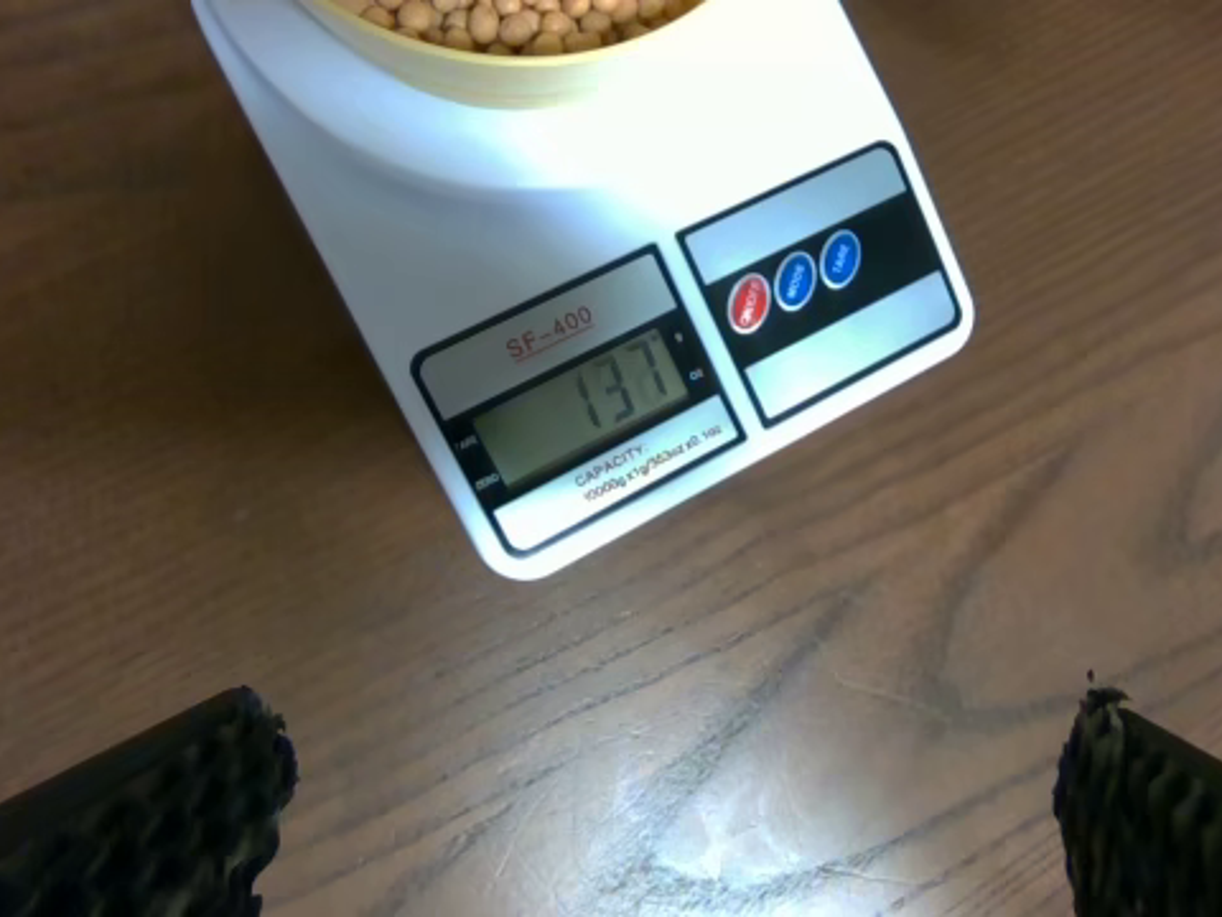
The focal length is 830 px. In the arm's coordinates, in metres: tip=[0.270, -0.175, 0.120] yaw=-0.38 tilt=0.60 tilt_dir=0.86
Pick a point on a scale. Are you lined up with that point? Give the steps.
Scale: at (642, 268)
Spot straight below the gripper: (576, 635)
Gap right in the image ≈ 0.011 m
Gap up in the image ≈ 0.093 m
Image right, in the arm's axes = (cos(yaw), sin(yaw)) = (cos(-0.38), sin(-0.38)) = (0.929, -0.371)
Image up, in the arm's axes = (-sin(yaw), cos(yaw)) = (0.371, 0.929)
Move = gap right · image right + gap up · image up = 0.011 · (0.929, -0.371) + 0.093 · (0.371, 0.929) = (0.045, 0.082) m
Target = tip + move = (0.270, -0.175) + (0.045, 0.082) = (0.315, -0.093) m
Length of the move = √(0.045² + 0.082²) = 0.094 m
Lined up (within 0.02 m)? 0.094 ≥ 0.02, so no
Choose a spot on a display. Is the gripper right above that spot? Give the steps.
Display: at (568, 416)
Spot straight below the gripper: (576, 635)
Gap right in the image ≈ -0.005 m
Gap up in the image ≈ 0.055 m
Image right, in the arm's axes = (cos(yaw), sin(yaw)) = (cos(-0.38), sin(-0.38)) = (0.929, -0.371)
Image up, in the arm's axes = (-sin(yaw), cos(yaw)) = (0.371, 0.929)
Move = gap right · image right + gap up · image up = -0.005 · (0.929, -0.371) + 0.055 · (0.371, 0.929) = (0.016, 0.053) m
Target = tip + move = (0.270, -0.175) + (0.016, 0.053) = (0.286, -0.122) m
Length of the move = √(0.016² + 0.053²) = 0.055 m
Lined up (within 0.02 m)? 0.055 ≥ 0.02, so no
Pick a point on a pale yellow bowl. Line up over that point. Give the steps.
Pale yellow bowl: at (421, 59)
Spot straight below the gripper: (576, 635)
Gap right in the image ≈ -0.039 m
Gap up in the image ≈ 0.117 m
Image right, in the arm's axes = (cos(yaw), sin(yaw)) = (cos(-0.38), sin(-0.38)) = (0.929, -0.371)
Image up, in the arm's axes = (-sin(yaw), cos(yaw)) = (0.371, 0.929)
Move = gap right · image right + gap up · image up = -0.039 · (0.929, -0.371) + 0.117 · (0.371, 0.929) = (0.007, 0.123) m
Target = tip + move = (0.270, -0.175) + (0.007, 0.123) = (0.277, -0.052) m
Length of the move = √(0.007² + 0.123²) = 0.123 m
Already lined up (within 0.02 m)? 0.123 ≥ 0.02, so no
